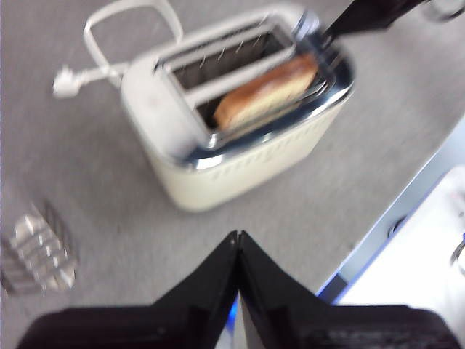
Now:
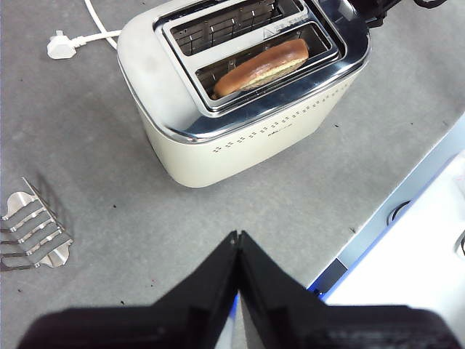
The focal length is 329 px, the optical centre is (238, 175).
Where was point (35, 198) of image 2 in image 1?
[42, 223]
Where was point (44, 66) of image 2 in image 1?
[50, 101]
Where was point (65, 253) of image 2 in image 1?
[71, 275]
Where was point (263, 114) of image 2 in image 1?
[258, 141]
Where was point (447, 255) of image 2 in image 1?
[444, 269]
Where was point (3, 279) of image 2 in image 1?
[11, 303]
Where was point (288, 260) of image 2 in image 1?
hidden
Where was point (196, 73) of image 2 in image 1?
[195, 105]
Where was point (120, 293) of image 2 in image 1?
hidden
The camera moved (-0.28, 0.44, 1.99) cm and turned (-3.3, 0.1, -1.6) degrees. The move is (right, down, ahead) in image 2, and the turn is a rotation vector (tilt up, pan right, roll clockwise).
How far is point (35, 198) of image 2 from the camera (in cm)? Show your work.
In image 1: (42, 223)
Lens distortion: small
With the camera's turn undone = (42, 223) rotated by (3.3, -0.1, 1.6) degrees = (41, 198)
Disparity in x = 41 - 35 = 6 px, too small to triangulate
Estimated depth ~ 43.9 cm
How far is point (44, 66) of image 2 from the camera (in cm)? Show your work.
In image 1: (50, 101)
Lens distortion: small
With the camera's turn undone = (50, 101) rotated by (3.3, -0.1, 1.6) degrees = (49, 75)
Disparity in y = 75 - 66 = 9 px, too small to triangulate
Estimated depth ~ 50.0 cm
